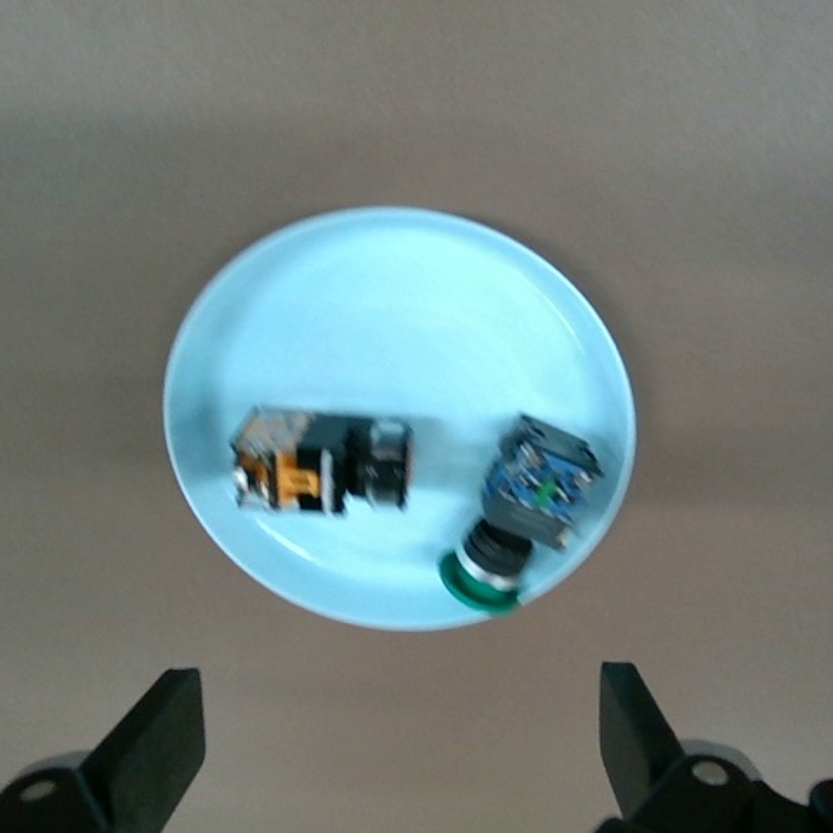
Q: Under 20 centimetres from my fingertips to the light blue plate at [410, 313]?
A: yes
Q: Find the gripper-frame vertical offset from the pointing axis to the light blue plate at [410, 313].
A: up by 9.6 centimetres
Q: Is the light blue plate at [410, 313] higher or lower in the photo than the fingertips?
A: higher
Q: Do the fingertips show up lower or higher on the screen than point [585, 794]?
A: higher
